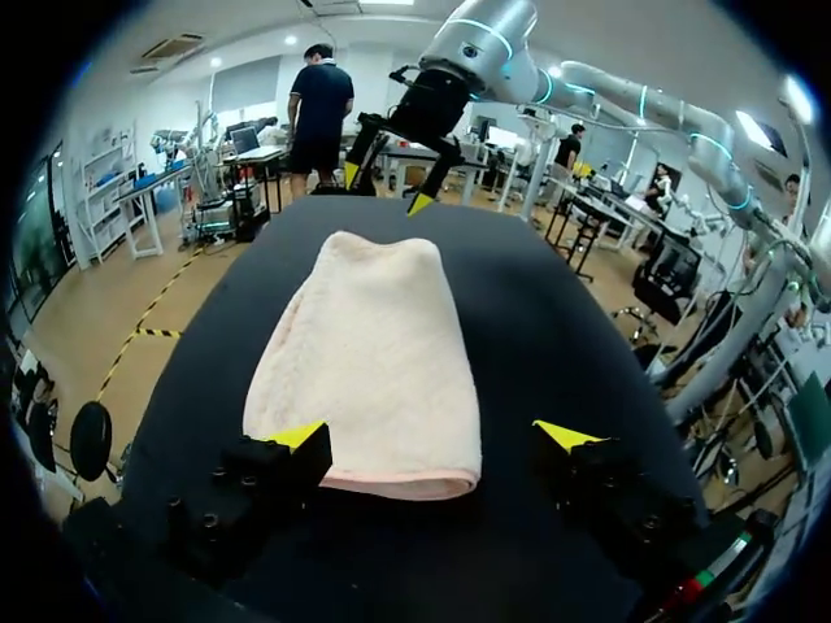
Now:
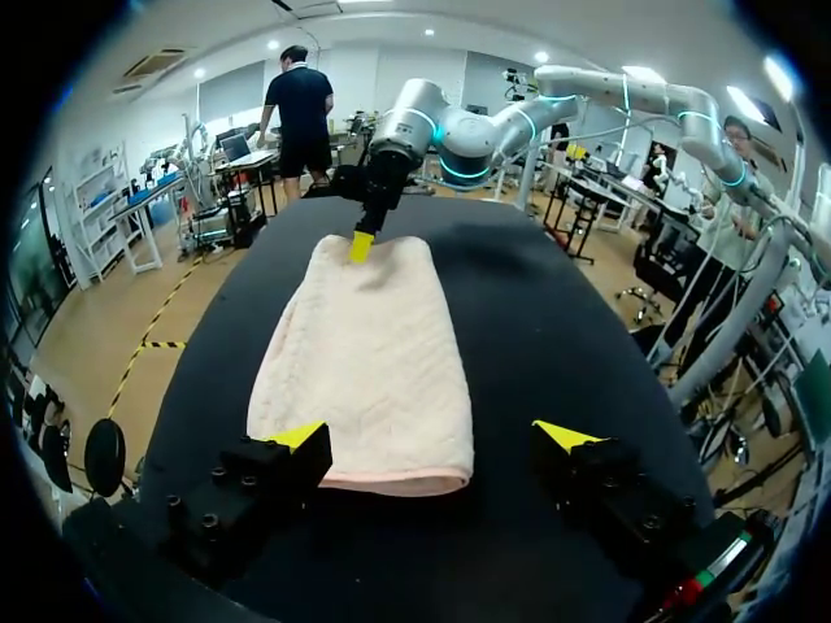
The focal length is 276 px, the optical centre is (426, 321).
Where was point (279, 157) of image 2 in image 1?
[288, 154]
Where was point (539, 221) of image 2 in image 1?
[541, 236]
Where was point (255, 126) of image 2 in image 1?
[265, 121]
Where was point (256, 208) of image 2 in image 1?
[260, 203]
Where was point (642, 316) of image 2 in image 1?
[637, 335]
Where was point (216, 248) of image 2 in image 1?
[217, 240]
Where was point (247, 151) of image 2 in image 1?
[256, 144]
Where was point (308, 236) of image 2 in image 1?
[317, 231]
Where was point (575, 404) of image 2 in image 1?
[578, 413]
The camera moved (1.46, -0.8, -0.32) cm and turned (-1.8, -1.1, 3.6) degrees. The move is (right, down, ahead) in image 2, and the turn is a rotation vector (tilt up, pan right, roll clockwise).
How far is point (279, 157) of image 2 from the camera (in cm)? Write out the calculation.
In image 1: (288, 154)
Lens distortion: too large to triangulate
Depth by eye ≈ 146.0 cm
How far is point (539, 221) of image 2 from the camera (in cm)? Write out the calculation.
In image 1: (541, 236)
Lens distortion: too large to triangulate
Depth by eye ≈ 267.2 cm
